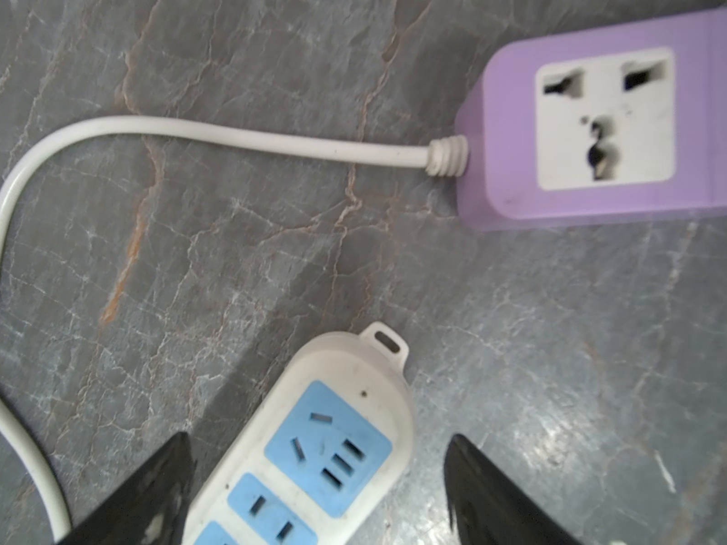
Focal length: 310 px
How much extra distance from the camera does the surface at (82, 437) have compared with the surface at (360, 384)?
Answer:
Around 34 mm, I think.
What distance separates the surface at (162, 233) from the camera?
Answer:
134 mm from the camera.
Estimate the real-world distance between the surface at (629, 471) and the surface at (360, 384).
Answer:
It's about 109 mm.
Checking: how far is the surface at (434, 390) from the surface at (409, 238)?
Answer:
They're about 60 mm apart.
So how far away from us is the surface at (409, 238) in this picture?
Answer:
Maybe 130 mm.
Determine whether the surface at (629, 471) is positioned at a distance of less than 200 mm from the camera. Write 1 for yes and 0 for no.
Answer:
1
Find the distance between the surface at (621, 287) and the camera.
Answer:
About 128 mm from the camera.
